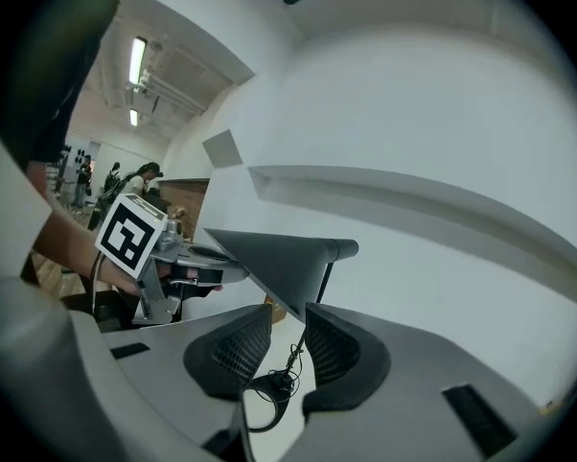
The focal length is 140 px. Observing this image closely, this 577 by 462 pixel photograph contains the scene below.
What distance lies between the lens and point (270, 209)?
2.797 ft

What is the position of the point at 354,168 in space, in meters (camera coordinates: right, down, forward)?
(0.231, -0.223, 0.462)

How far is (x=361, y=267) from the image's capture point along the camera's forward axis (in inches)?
21.09

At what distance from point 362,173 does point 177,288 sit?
0.601 metres

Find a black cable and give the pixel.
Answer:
[278, 379]

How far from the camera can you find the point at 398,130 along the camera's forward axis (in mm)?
376

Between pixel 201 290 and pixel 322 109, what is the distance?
2.693 feet

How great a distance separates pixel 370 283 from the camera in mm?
506

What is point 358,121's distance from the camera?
1.508ft

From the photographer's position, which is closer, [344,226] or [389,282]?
[389,282]

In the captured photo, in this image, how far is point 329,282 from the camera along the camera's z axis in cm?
59.5

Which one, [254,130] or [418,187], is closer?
[418,187]

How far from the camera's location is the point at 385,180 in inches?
17.99

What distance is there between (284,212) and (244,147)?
1.430 feet

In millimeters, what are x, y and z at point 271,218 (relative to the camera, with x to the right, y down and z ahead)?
(-98, -76, 837)

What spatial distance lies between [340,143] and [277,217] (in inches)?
19.29

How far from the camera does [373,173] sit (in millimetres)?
447

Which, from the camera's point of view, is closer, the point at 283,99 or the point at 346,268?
the point at 346,268
